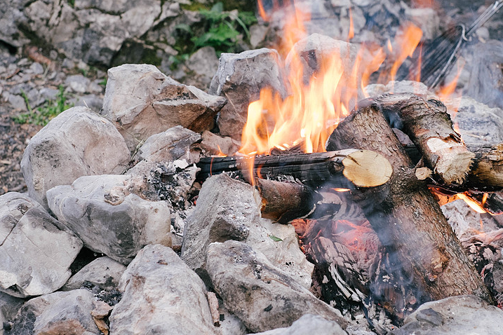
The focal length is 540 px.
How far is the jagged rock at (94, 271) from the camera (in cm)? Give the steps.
Edge pixels: (62, 289), (126, 267)
Real size ≈ 30.1 cm
Size in pixels = √((126 - 62)² + (289 - 267)²) = 68 px
Distance from the camera = focal length × real size / size in pixels = 540 × 30.1 / 68 = 239.0 cm
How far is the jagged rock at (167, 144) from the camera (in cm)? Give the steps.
Edge pixels: (134, 160), (200, 134)
Real size ≈ 38.0 cm
Size in pixels = √((200 - 134)² + (160 - 134)²) = 71 px
Distance from the camera = focal length × real size / size in pixels = 540 × 38.0 / 71 = 289.0 cm
